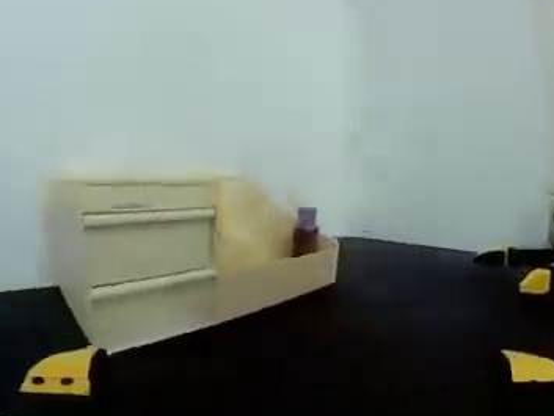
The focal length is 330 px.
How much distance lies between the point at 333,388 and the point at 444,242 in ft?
1.975

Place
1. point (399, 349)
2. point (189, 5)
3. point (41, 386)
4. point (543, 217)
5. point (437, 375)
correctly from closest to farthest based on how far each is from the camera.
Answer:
1. point (41, 386)
2. point (437, 375)
3. point (399, 349)
4. point (189, 5)
5. point (543, 217)

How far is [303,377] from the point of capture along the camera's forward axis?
23.4 cm

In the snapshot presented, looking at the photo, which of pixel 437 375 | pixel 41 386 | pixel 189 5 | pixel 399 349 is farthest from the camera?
pixel 189 5

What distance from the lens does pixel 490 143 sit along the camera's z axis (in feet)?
1.996

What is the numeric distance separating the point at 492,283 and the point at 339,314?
0.931ft

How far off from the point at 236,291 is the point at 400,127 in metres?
0.603

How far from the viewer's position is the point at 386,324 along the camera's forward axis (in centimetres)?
33.1

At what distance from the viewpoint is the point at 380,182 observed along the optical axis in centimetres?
80.2

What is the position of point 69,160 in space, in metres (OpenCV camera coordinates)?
(-0.278, -0.062, 0.380)

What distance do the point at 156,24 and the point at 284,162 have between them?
0.377 meters

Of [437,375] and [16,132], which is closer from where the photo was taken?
[437,375]

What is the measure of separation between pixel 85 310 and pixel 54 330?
2.75 inches

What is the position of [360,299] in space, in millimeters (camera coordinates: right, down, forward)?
(107, 118, 410)

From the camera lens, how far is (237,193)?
0.579m

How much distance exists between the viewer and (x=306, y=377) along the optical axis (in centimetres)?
23.4

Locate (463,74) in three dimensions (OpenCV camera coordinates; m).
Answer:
(0.423, -0.307, 0.629)

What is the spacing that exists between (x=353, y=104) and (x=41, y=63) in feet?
2.360

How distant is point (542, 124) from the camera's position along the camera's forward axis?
0.522 meters

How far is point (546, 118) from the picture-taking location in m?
0.511

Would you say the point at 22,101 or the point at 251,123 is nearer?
the point at 22,101

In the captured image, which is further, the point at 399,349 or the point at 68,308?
the point at 68,308

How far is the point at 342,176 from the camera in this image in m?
0.838
